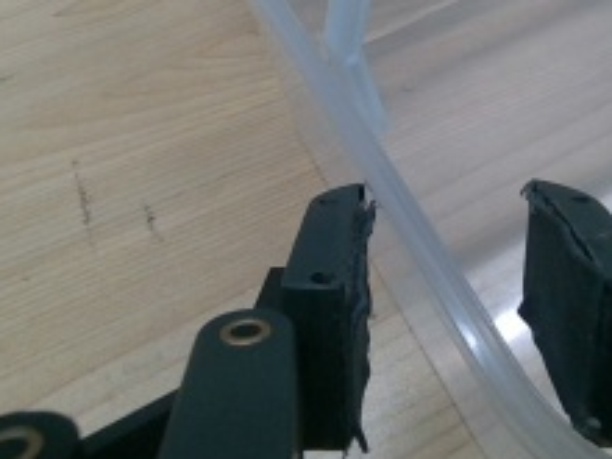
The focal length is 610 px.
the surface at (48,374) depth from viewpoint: 203 millimeters
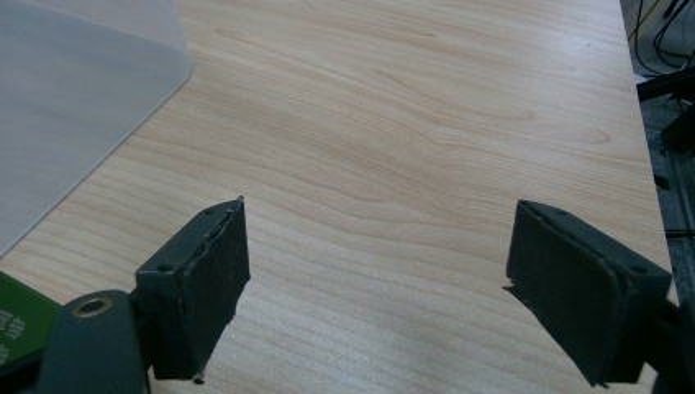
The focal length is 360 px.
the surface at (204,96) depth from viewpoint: 205 millimeters
